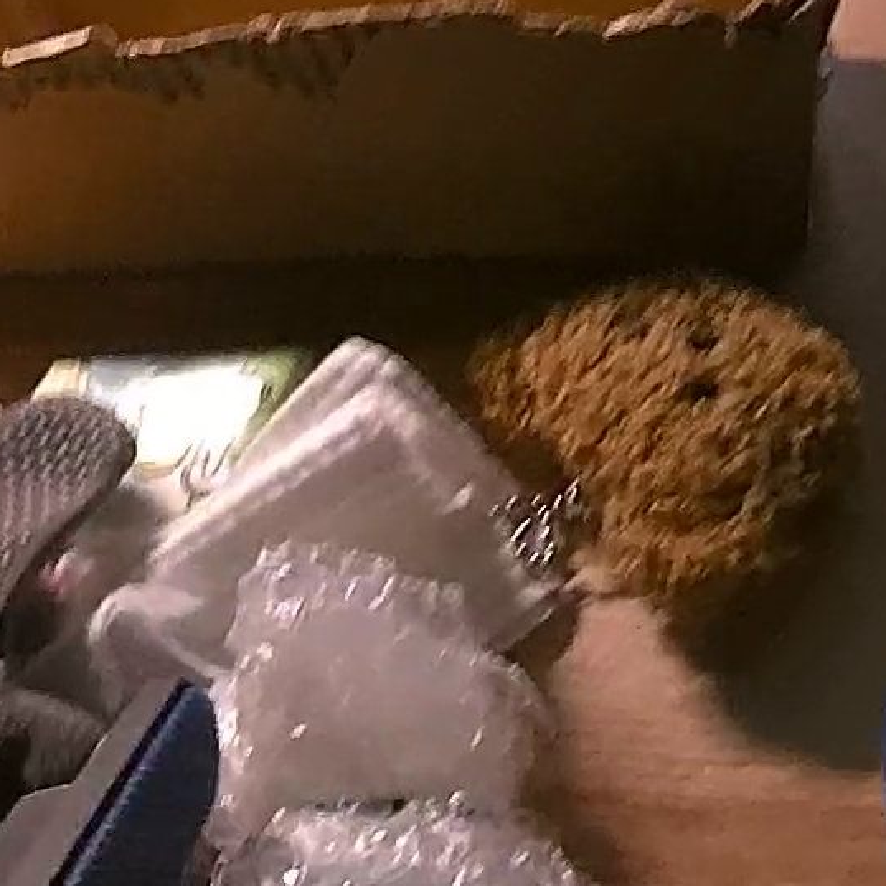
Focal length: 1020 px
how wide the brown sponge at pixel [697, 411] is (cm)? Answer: roughly 4.9 cm
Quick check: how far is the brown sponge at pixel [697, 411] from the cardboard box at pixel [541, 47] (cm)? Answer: Just about 7.7 cm.
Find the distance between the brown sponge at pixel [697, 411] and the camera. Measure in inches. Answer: Approximately 6.3 in.
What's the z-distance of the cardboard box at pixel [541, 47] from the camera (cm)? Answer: I'd estimate 18.5 cm.
